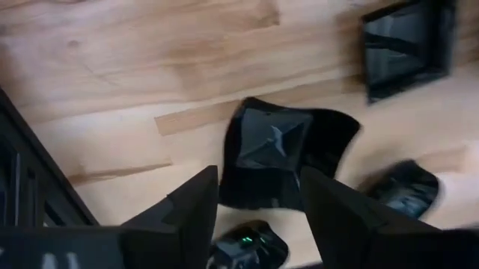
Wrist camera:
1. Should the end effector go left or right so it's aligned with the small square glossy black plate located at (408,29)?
Right, I think.
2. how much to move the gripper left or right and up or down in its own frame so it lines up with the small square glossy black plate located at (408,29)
Move 9.9cm to the right and 6.8cm up.
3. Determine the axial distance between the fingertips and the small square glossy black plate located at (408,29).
Close to 7.4cm.
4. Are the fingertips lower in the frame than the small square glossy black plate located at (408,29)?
Yes.
